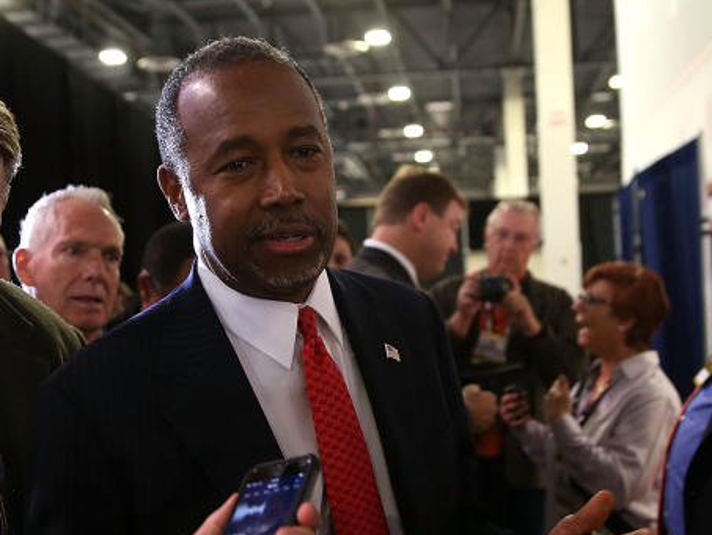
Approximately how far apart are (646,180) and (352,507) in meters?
6.29

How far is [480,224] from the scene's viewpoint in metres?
16.0

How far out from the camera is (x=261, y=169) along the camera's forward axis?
1492 millimetres

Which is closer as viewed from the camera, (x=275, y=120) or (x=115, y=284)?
(x=275, y=120)

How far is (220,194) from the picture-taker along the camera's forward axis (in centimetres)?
149

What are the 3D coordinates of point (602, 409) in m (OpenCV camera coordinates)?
(0.90, 0.52, 3.20)

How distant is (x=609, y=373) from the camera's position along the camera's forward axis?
3307 millimetres

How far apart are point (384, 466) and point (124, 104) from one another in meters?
5.69

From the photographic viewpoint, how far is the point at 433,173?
402 centimetres

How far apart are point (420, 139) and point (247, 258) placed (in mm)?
22293

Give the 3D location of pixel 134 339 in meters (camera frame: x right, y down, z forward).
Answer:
(-0.36, 0.12, 1.42)

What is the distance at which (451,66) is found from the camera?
16082mm

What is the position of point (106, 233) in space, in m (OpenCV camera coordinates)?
(-0.80, -0.11, 2.79)

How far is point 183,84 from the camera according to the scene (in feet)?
5.21

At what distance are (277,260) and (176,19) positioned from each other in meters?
14.5

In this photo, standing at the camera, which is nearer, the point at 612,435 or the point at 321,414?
the point at 321,414

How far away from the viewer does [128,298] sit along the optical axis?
18.8ft

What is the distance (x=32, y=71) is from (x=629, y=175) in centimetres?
618

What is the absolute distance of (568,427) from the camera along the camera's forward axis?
2.93 metres

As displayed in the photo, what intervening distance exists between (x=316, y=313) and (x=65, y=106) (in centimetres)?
457

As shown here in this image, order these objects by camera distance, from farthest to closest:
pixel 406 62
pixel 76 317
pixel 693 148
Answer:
pixel 406 62
pixel 693 148
pixel 76 317

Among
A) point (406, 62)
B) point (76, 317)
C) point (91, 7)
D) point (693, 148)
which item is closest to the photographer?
point (76, 317)

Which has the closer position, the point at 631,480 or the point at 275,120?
the point at 275,120
